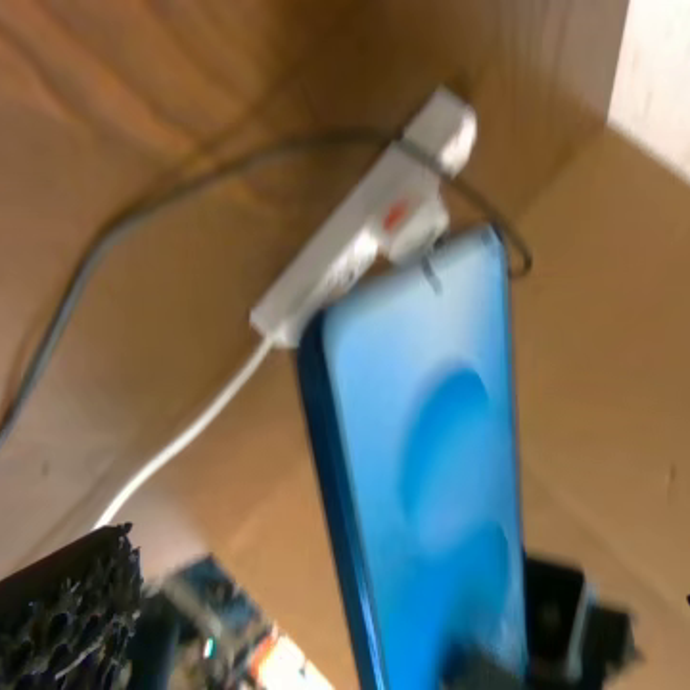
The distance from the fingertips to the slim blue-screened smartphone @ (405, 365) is 4 cm.
